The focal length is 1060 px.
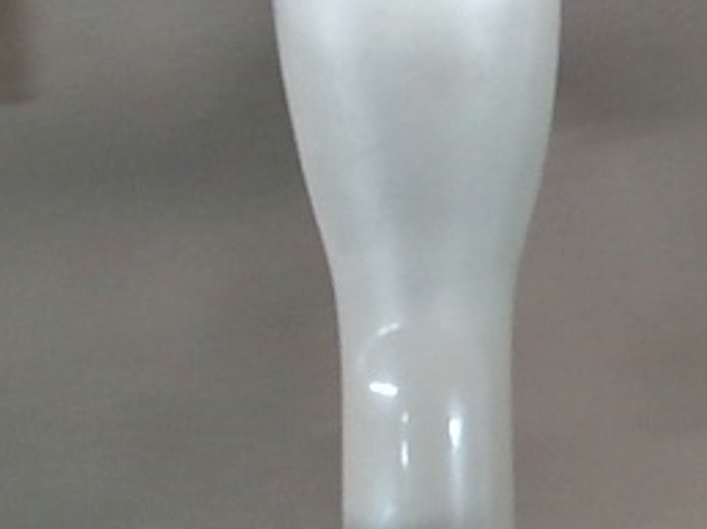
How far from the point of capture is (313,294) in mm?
234

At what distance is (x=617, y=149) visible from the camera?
0.208 m

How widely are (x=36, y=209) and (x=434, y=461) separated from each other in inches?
5.23

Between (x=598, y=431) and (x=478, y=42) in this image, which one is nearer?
(x=478, y=42)

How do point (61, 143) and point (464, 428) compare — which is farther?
point (61, 143)

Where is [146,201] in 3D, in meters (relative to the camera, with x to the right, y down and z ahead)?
(-0.044, -0.014, 0.235)

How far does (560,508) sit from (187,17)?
134mm

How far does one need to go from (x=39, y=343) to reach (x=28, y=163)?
0.043 meters

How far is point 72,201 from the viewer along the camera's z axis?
24.0 centimetres

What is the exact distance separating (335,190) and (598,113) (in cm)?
8.3

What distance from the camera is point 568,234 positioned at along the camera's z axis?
0.216 m

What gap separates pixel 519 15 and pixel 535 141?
0.018 m

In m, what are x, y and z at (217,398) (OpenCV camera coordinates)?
(-0.030, 0.030, 0.249)

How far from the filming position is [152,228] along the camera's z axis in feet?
0.780

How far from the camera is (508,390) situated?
148 mm

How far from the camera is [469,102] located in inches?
5.29

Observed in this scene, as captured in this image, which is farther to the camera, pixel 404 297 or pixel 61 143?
pixel 61 143

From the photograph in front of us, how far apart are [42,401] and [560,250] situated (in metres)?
0.127

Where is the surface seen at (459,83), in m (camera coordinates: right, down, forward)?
(0.014, -0.023, 0.134)

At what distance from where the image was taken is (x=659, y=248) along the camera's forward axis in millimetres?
213

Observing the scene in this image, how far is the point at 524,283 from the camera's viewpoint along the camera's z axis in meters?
0.223
